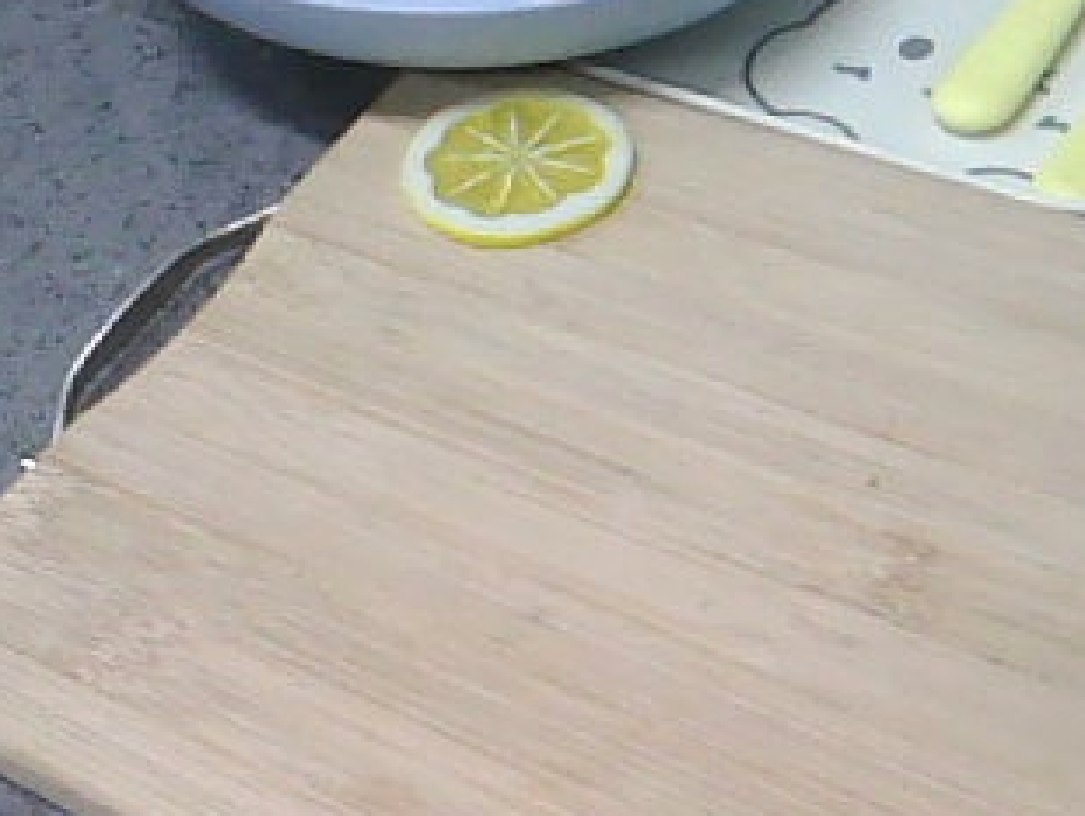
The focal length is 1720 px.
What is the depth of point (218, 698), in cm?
34.9
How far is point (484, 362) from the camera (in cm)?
39.7
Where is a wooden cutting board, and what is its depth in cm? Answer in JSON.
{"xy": [1016, 646], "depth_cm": 33.6}
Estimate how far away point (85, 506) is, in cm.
38.3
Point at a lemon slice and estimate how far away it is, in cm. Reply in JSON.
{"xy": [519, 169], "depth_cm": 43.1}
